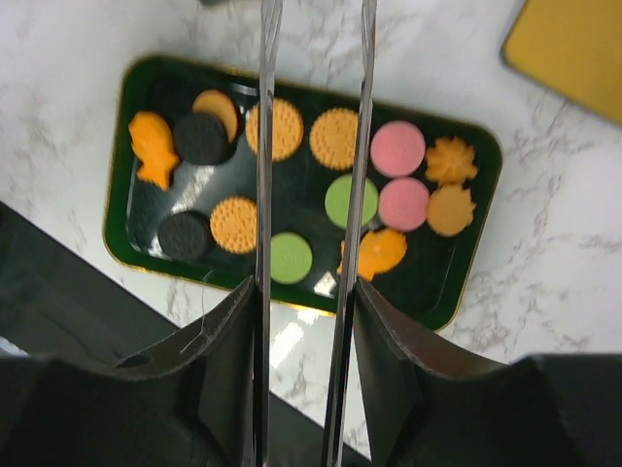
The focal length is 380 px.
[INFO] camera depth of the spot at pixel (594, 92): 12.1 in.
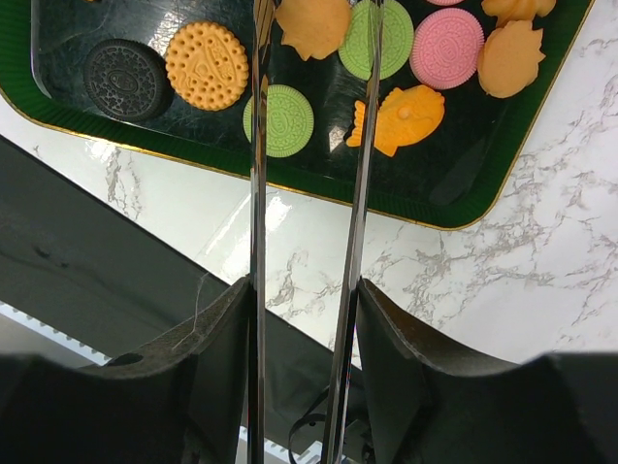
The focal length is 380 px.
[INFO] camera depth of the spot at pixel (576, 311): 12.7 in.
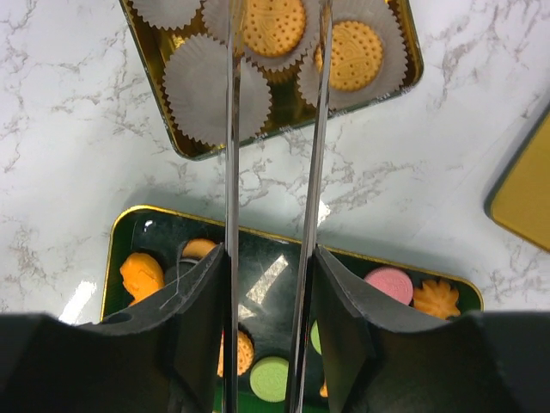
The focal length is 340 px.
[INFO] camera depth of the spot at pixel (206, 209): 11.3 in.
